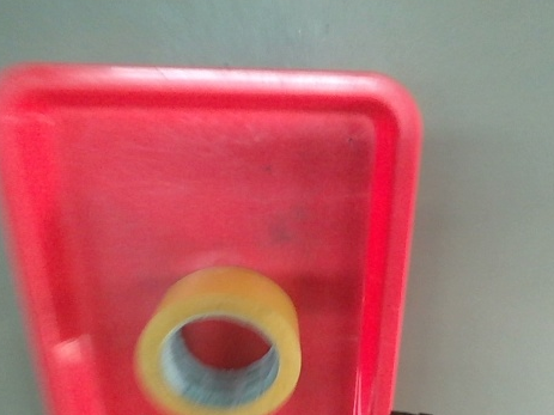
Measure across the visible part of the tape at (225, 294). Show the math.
Physical size ~ 11.2 cm
Edge pixels: (158, 308), (291, 392)
Size in the image = sqrt((291 - 158)**2 + (392 - 308)**2) = 157 px
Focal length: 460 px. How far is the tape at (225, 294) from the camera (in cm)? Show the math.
Distance = focal length * physical size / size in the image = 460 * 11.2 / 157 = 32.8 cm
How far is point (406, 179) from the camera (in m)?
0.30
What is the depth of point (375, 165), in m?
0.32
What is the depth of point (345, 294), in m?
0.36
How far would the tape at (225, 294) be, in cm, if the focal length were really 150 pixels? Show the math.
Distance = focal length * physical size / size in the image = 150 * 11.2 / 157 = 10.7 cm
